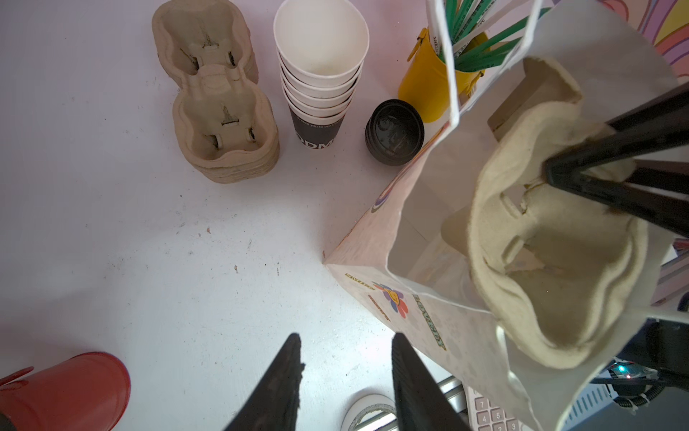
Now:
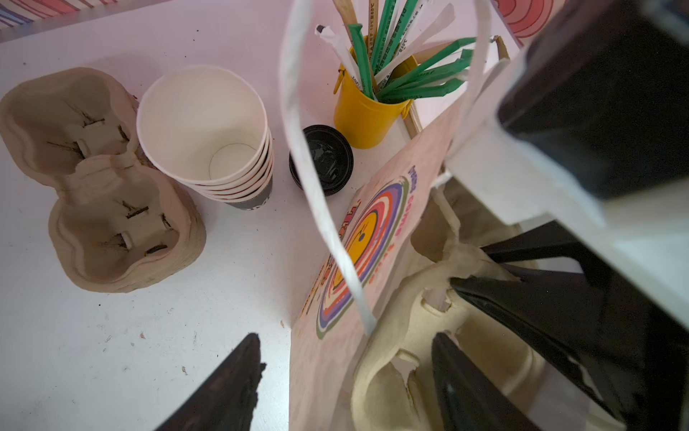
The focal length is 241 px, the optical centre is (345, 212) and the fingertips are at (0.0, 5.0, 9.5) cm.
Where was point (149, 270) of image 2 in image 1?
[239, 160]
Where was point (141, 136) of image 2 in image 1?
[275, 35]
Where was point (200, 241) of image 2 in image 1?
[274, 158]
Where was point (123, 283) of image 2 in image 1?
[219, 164]
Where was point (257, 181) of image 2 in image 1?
[342, 104]
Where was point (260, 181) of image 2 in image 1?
[343, 106]
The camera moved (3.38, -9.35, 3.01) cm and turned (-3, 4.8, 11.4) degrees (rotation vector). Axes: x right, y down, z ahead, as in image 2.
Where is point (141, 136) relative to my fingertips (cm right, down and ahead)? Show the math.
In image 1: (275, 35)
Lens distortion: small, but non-square pixels can throw off triangulation
Depth by eye ≈ 16.6 cm
Right of the camera ≈ -14.1 cm
Down from the camera ≈ -4.9 cm
From the fingertips = (right, down, depth) - fingertips = (-14.1, -4.9, 16.6) - (0.0, 5.0, 9.5) = (-14.1, -9.9, 7.1) cm
Would closing now pinch that exact spot? no
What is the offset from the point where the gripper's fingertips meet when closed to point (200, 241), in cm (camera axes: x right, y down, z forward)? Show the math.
In image 1: (274, 158)
Lens distortion: small, but non-square pixels can throw off triangulation
Depth by eye ≈ 27.0 cm
Right of the camera ≈ -16.2 cm
Down from the camera ≈ 3.0 cm
From the fingertips = (right, down, depth) - fingertips = (-16.2, 3.0, 27.0) - (0.0, 5.0, 9.5) = (-16.2, -2.0, 17.5) cm
Would closing now pinch that exact spot? no
